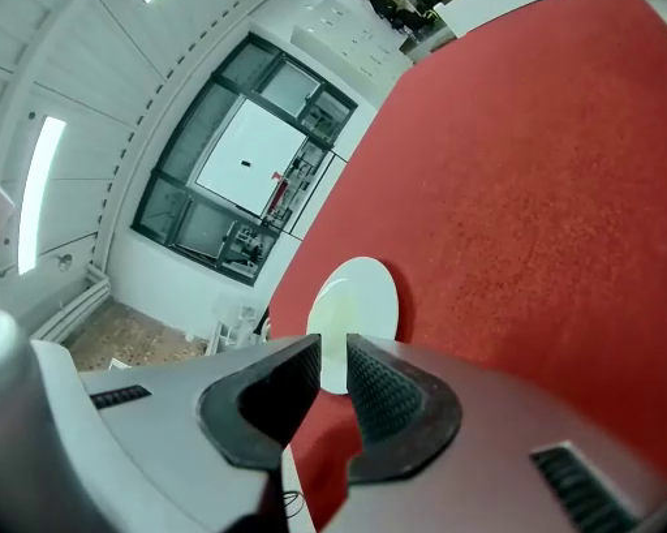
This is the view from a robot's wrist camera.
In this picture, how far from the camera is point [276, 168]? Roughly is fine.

7 feet

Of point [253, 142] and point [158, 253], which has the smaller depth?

Point [253, 142]

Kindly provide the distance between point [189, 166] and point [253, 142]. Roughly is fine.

3 feet

